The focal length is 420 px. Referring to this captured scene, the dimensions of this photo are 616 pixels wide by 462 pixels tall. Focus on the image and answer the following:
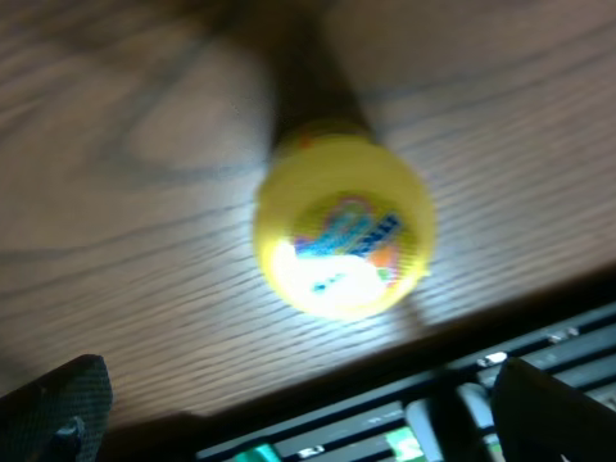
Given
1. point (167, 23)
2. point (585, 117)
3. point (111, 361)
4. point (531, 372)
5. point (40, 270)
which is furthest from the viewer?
point (111, 361)

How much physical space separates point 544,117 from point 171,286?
0.677 feet

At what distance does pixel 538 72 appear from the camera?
0.625 ft

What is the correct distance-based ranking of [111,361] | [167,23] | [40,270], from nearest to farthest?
[167,23], [40,270], [111,361]

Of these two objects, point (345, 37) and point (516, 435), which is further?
point (345, 37)

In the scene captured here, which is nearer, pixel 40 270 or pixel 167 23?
pixel 167 23

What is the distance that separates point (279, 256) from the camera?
121 mm

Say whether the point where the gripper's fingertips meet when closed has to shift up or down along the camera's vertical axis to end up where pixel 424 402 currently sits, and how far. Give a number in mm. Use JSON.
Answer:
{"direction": "down", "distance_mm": 60}

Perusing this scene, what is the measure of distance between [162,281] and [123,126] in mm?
83

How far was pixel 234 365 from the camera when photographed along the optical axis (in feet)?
0.81

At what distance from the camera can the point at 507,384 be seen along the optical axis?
0.09 meters

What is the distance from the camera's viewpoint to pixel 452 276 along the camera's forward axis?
0.23 meters

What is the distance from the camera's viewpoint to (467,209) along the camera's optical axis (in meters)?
0.21

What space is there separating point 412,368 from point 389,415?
30 millimetres

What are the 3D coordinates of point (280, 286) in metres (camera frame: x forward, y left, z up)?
(0.127, 0.009, -0.017)

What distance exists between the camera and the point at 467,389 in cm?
22.8

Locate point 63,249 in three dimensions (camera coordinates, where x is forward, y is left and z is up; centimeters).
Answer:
(21.6, 13.0, -1.0)

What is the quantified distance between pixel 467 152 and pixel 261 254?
0.13 m

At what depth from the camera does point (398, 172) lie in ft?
0.39

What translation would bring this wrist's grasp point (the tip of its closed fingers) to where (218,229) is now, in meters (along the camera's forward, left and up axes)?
(0.119, 0.043, 0.035)

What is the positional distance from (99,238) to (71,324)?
0.06 metres

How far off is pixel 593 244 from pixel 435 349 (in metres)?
0.10

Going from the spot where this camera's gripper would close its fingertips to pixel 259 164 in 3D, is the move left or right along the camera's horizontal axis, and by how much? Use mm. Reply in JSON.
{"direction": "left", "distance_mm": 20}

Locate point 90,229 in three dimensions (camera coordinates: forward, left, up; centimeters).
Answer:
(21.3, 11.3, 0.1)

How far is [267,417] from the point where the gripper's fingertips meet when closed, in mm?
179

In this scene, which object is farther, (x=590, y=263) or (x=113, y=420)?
(x=113, y=420)

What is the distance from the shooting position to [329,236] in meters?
0.12
